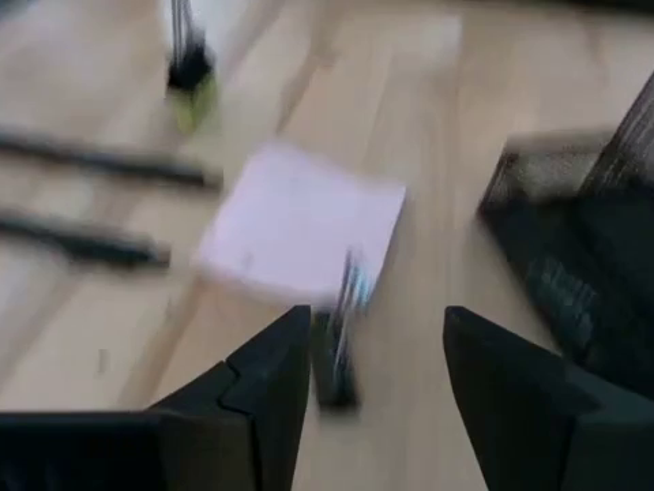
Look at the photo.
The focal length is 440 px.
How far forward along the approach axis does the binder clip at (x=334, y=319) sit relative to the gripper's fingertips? approximately 0.043 m
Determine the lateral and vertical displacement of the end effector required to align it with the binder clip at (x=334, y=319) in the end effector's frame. left 0.010 m; down 0.024 m
